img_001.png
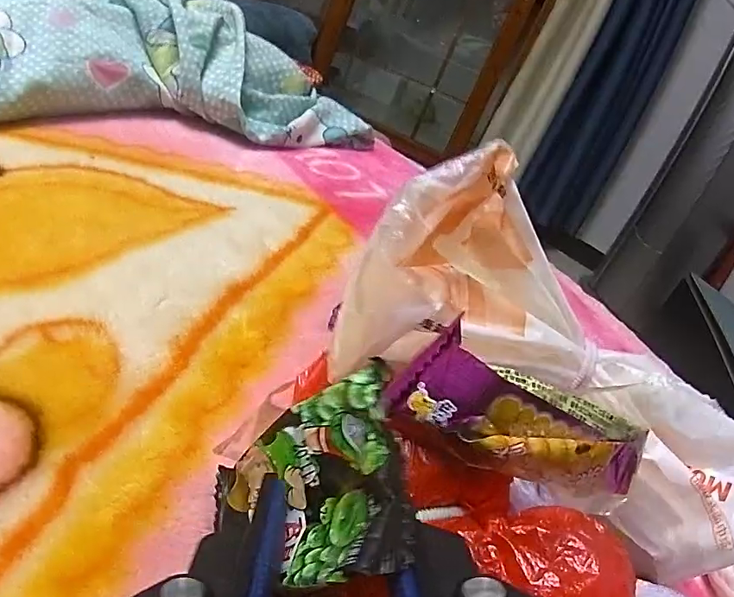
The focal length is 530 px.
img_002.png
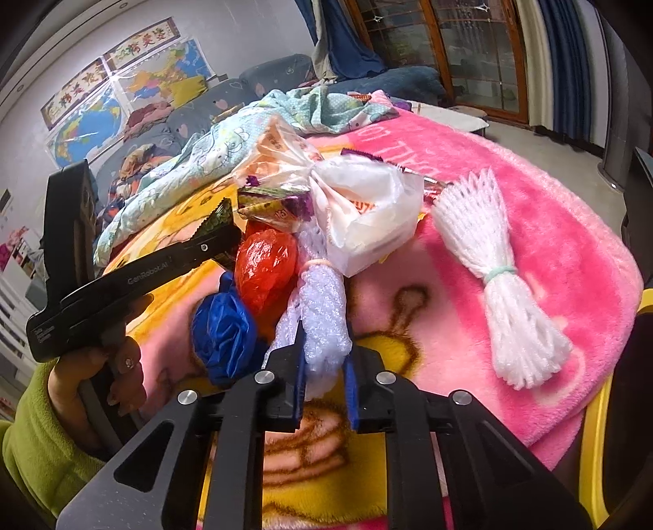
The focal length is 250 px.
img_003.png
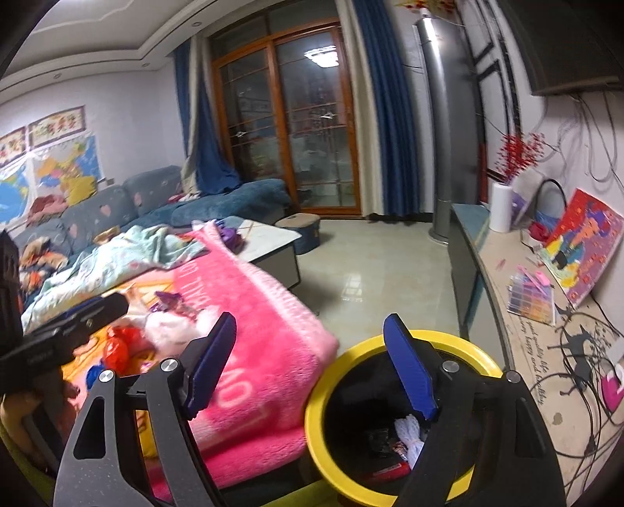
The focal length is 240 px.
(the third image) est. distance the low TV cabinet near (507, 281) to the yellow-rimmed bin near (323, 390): 58.4 cm
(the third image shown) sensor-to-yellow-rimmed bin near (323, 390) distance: 28.3 cm
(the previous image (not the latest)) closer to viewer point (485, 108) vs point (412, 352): point (412, 352)
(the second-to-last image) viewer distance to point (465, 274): 15.2 cm
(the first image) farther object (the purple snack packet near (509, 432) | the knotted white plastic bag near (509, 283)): the knotted white plastic bag
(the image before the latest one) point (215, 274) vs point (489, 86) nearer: point (215, 274)
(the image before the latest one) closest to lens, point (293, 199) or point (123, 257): point (293, 199)
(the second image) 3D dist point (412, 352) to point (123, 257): 60.4 cm
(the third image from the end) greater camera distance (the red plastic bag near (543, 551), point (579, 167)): point (579, 167)
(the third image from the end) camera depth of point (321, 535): 9.7 cm
